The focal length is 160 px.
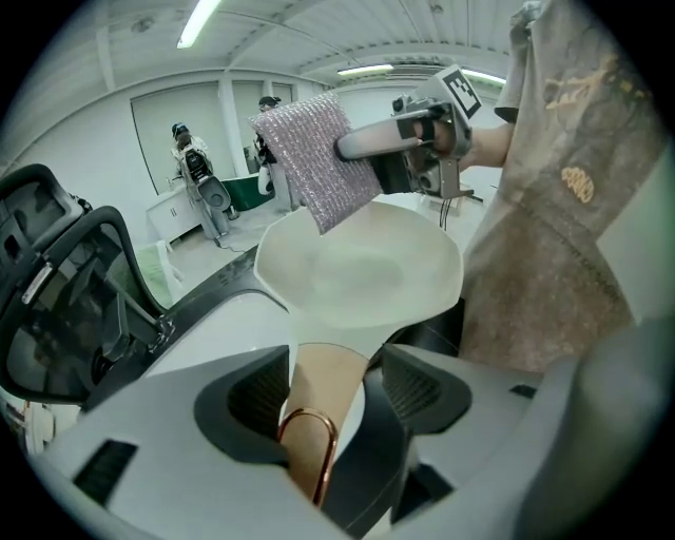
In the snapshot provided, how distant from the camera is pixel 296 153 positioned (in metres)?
0.120

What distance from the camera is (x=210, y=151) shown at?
205.2cm

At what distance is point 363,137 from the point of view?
11.7 centimetres

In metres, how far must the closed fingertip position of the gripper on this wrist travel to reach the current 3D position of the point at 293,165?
0.152

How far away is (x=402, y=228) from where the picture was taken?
29.0cm

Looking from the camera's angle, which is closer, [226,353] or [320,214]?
[320,214]

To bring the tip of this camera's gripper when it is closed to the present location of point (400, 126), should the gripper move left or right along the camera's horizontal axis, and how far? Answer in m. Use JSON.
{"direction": "right", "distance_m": 0.049}

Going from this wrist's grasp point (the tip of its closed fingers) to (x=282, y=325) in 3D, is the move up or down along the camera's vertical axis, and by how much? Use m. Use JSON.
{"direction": "down", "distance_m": 0.042}

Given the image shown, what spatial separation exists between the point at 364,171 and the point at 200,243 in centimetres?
264.2

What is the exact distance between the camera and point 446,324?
228 millimetres

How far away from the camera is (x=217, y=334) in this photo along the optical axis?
8.95 inches

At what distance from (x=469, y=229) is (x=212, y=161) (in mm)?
4550

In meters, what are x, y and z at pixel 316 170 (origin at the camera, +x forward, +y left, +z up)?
(0.134, 0.019, 0.092)

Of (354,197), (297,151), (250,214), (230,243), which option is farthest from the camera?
(250,214)

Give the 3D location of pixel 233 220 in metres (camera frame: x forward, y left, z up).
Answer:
(2.344, 1.748, 0.800)

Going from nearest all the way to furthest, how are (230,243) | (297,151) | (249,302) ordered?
(297,151), (249,302), (230,243)

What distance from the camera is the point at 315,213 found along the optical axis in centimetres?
14.7

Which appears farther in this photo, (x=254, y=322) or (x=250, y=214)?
(x=250, y=214)

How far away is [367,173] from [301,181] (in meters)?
0.078

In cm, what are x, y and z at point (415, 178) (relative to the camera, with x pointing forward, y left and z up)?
(18.6, -10.5, 12.1)

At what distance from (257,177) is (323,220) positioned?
3.126 metres

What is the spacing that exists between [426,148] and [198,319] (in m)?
0.447

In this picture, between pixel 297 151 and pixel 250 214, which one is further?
pixel 250 214

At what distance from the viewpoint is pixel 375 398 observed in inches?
6.24

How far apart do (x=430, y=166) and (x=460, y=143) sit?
0.137 feet

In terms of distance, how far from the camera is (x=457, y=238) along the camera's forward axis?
1.743 m

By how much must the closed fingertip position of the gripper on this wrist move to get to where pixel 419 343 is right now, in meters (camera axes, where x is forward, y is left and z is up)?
(0.101, -0.115, -0.060)
